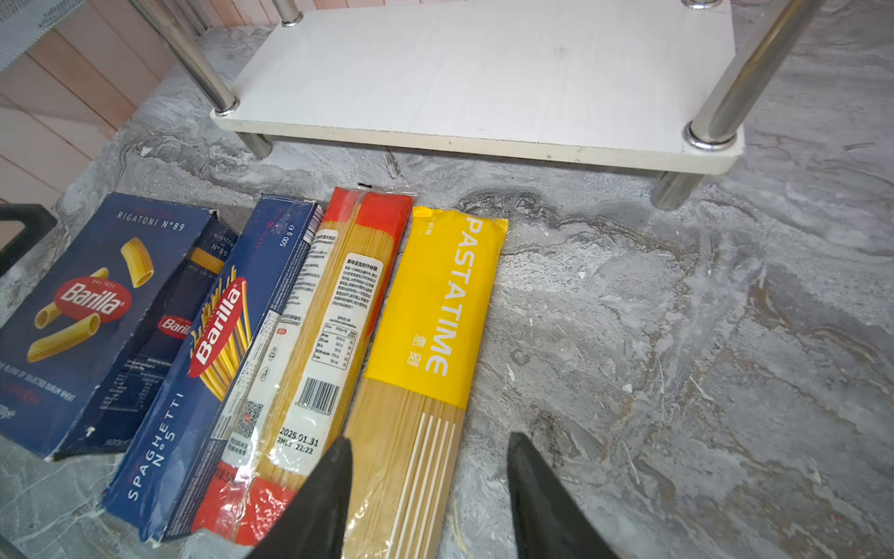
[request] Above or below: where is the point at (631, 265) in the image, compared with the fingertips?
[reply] Above
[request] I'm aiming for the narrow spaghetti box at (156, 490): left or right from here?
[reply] Left
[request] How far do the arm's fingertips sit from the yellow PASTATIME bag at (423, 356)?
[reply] Roughly 13.6 centimeters
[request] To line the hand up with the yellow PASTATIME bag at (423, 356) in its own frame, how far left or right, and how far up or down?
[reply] 0.1 centimeters right, 6.7 centimeters down
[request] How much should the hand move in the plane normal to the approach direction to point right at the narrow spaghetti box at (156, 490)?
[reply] 18.4 centimeters left, 13.5 centimeters down
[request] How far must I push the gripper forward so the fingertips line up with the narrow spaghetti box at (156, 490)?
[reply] Roughly 7.0 centimeters
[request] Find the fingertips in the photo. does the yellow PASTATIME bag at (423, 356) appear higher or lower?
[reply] Higher
